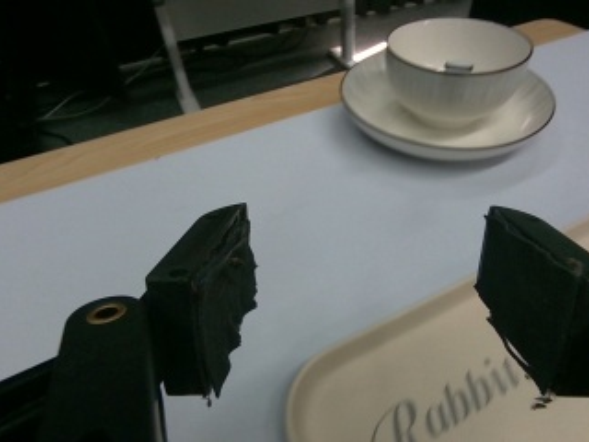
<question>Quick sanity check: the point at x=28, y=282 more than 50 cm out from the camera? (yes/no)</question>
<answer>No</answer>
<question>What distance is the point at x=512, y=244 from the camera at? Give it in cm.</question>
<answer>8.4 cm</answer>
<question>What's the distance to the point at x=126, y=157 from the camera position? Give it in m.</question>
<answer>0.393 m</answer>
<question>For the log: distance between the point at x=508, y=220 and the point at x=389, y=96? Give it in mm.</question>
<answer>309 mm</answer>
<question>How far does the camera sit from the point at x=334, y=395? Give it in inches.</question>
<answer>7.5 in</answer>
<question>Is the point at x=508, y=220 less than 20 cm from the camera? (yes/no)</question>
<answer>Yes</answer>
